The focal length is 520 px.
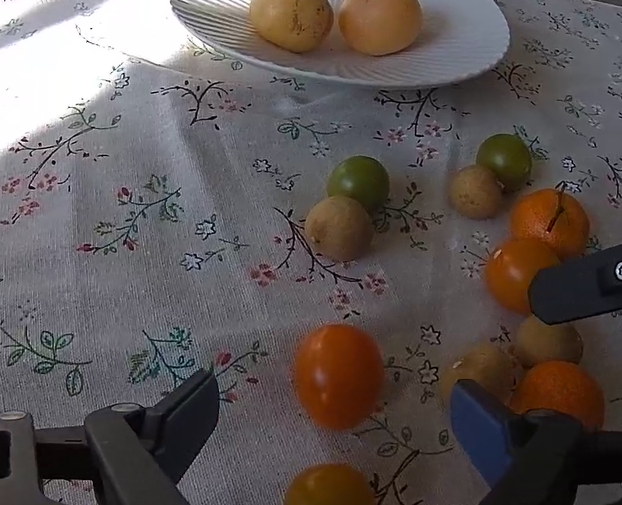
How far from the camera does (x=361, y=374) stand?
160 mm

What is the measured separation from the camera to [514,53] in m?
0.335

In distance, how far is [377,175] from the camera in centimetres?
21.6

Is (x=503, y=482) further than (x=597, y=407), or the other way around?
(x=597, y=407)

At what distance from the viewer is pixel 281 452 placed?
6.36 inches

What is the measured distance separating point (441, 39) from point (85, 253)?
23.4cm

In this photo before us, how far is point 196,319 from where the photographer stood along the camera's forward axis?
184 millimetres

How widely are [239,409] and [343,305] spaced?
5.6cm

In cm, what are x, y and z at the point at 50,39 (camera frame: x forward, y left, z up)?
(28.1, 16.5, 13.4)

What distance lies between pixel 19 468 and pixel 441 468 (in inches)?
5.34

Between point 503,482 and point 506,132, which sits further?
point 506,132

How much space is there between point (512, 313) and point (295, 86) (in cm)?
16.3

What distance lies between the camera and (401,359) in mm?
187

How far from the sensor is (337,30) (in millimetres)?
311

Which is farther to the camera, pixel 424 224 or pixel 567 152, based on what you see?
pixel 567 152

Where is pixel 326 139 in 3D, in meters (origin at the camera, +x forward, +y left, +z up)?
(0.253, -0.007, 0.056)

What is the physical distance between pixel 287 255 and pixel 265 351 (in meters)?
0.044

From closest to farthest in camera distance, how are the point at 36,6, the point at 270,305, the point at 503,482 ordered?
the point at 503,482, the point at 270,305, the point at 36,6

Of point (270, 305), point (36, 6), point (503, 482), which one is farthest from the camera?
point (36, 6)

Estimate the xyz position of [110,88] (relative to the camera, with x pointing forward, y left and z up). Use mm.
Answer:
(252, 106, 87)

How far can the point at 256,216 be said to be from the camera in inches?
8.58

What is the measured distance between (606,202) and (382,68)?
14.2 centimetres

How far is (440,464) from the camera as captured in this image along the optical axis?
0.164 meters
